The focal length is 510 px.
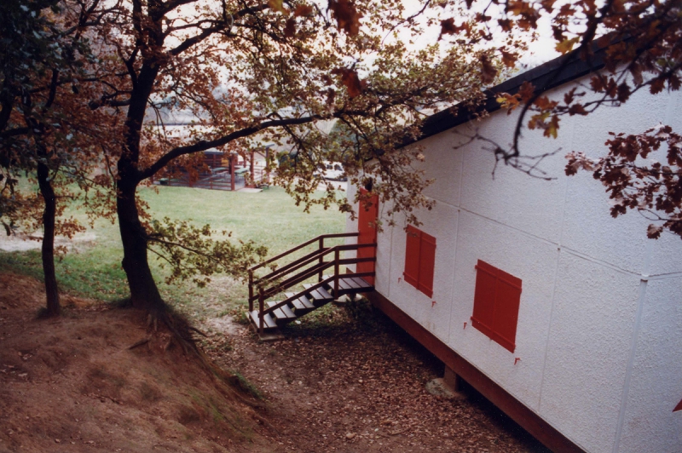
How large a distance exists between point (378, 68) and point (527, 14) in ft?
19.3

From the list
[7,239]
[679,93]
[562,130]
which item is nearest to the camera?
[679,93]

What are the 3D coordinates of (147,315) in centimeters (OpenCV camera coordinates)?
(-346, 159, 912)

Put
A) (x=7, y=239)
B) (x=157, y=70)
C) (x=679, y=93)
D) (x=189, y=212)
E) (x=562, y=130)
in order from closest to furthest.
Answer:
(x=679, y=93) < (x=562, y=130) < (x=157, y=70) < (x=7, y=239) < (x=189, y=212)

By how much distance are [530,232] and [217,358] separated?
723 cm

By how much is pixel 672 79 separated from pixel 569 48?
0.78 meters

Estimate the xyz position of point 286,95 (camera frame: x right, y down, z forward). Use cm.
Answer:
(-97, -231, 905)

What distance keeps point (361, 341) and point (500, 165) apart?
6.07 m

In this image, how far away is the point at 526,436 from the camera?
905 cm

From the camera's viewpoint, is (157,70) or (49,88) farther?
(157,70)

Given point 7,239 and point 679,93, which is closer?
point 679,93

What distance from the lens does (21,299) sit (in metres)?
10.5

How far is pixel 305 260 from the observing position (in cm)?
1514

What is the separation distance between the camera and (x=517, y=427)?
9.33 m

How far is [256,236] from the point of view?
2061cm

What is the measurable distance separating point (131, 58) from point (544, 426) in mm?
8744

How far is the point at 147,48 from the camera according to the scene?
7906mm

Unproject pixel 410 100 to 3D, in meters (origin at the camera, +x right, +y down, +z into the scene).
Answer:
(1.20, -2.18, 8.82)

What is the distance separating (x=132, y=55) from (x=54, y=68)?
2.50m

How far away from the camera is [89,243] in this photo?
18.3 m

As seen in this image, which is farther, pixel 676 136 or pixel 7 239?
pixel 7 239

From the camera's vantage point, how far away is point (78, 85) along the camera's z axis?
738cm

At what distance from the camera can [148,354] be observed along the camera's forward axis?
8250 millimetres
